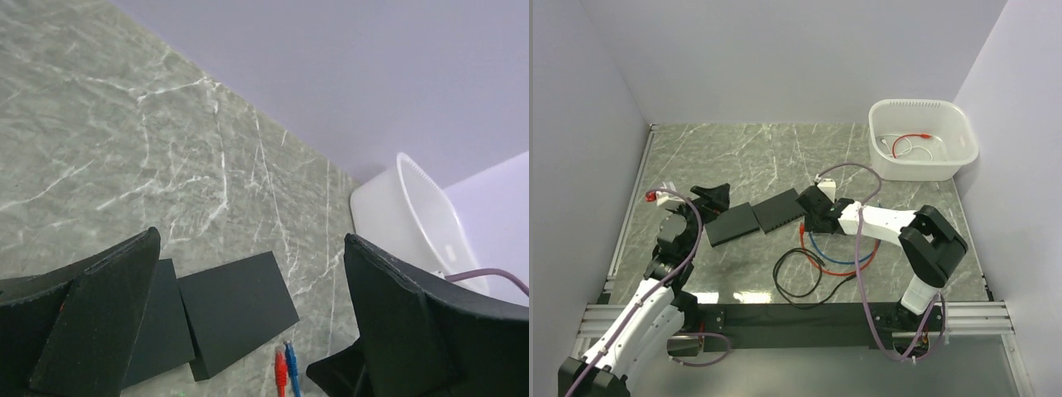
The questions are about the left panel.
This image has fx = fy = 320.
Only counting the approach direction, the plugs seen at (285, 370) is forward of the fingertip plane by 0.3 inches.
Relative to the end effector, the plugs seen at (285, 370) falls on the right.
